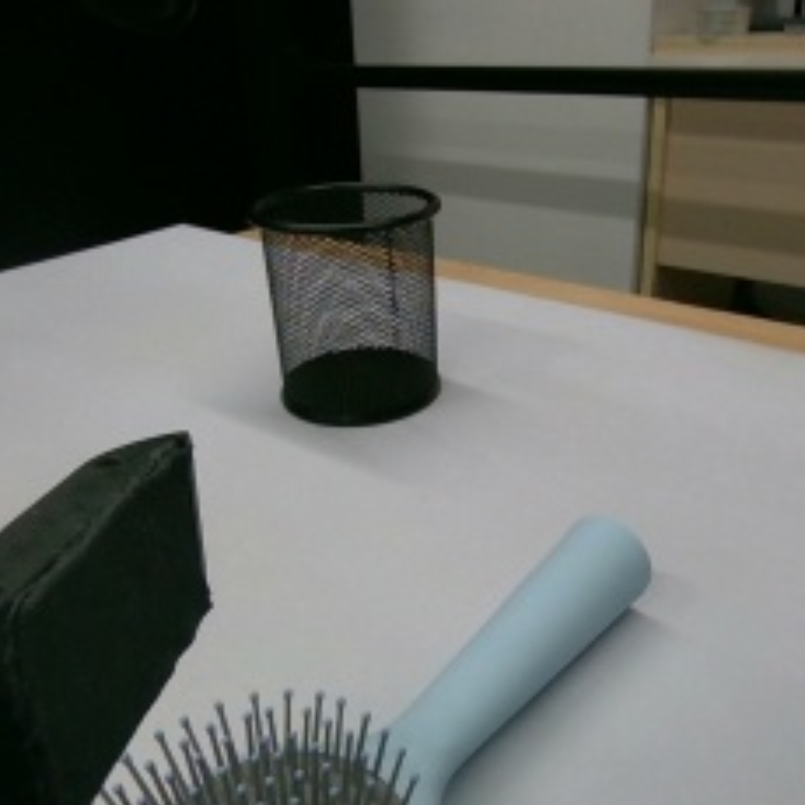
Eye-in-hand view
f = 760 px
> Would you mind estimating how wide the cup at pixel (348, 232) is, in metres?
0.074 m
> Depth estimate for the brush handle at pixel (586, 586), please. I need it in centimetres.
23.1 cm
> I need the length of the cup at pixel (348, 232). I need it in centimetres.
12.6 cm
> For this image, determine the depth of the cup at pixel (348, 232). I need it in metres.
0.323 m
